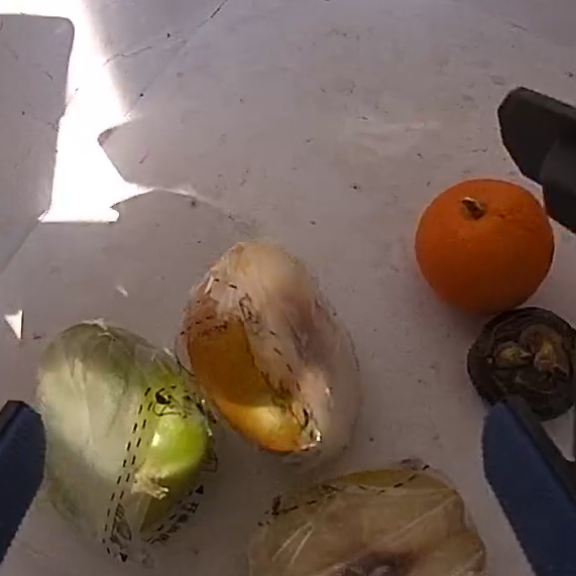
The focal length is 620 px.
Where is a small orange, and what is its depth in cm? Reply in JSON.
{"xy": [483, 242], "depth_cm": 18.1}
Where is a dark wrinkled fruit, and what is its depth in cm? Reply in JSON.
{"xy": [523, 352], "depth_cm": 17.4}
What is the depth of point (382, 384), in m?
0.198
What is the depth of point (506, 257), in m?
0.180
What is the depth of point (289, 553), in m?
0.141
